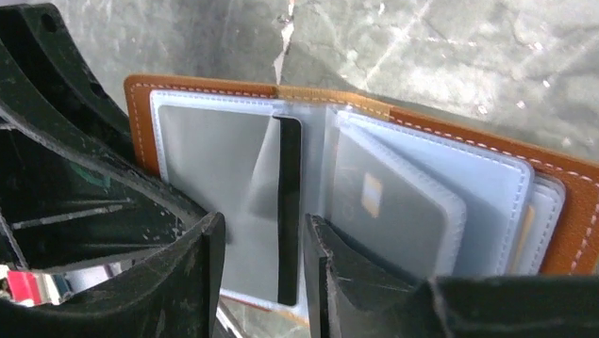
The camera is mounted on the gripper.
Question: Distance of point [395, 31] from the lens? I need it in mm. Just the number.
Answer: 118

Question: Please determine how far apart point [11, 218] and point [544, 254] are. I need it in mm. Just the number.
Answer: 175

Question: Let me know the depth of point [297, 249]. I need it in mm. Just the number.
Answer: 156

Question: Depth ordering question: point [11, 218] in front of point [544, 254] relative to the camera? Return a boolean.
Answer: False

